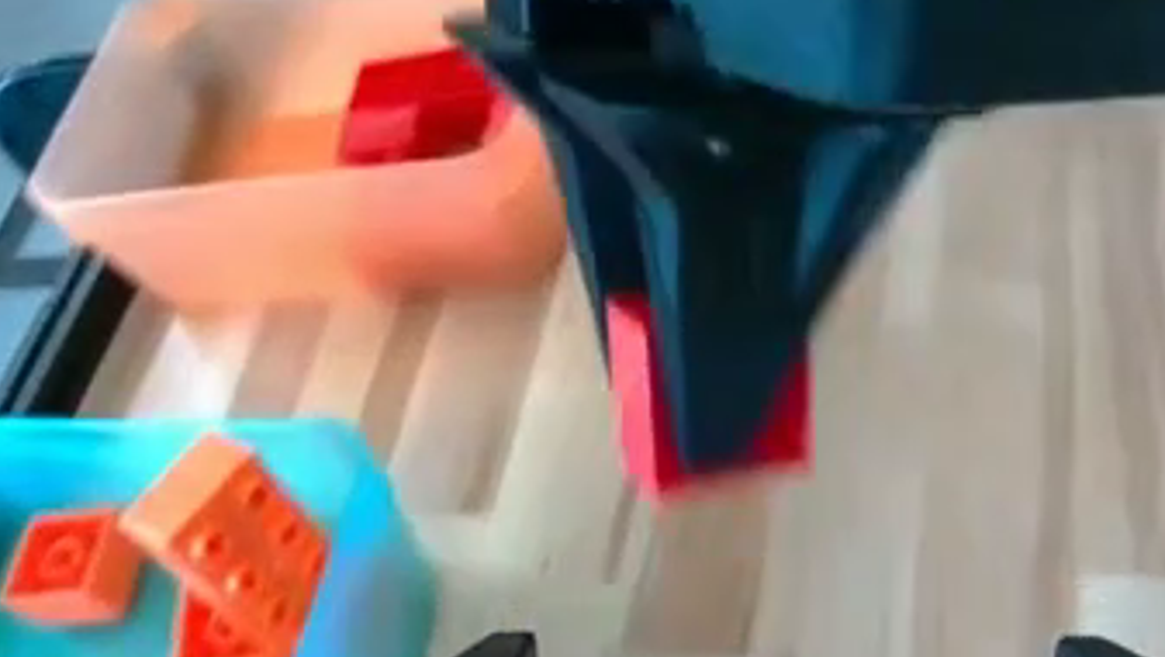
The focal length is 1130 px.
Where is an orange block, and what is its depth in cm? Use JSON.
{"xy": [70, 575], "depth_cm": 35.6}
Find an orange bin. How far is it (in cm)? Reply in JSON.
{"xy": [178, 105], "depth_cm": 46.6}
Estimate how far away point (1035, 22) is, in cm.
8.7
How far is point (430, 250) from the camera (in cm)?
39.6
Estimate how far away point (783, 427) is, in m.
0.188
